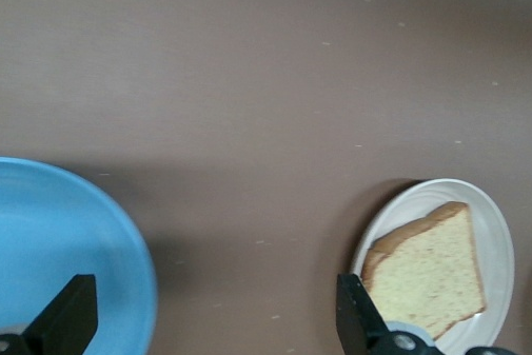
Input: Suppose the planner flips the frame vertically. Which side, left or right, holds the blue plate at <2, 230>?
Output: left
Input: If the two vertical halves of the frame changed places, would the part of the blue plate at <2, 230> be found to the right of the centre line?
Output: yes
